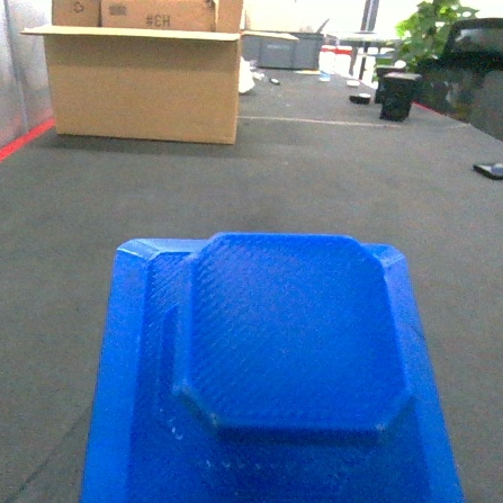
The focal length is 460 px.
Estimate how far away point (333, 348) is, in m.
0.066
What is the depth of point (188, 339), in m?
0.067
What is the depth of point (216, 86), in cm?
106.4
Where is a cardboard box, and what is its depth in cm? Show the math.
Position in the image: (196, 16)
Edges: (101, 15), (215, 15)
Span in pixels = 215 - 101 = 114 px
Real span ~ 26.1 cm
Depth = focal length * real span / span in pixels = 460 * 26.1 / 114 = 105.3 cm
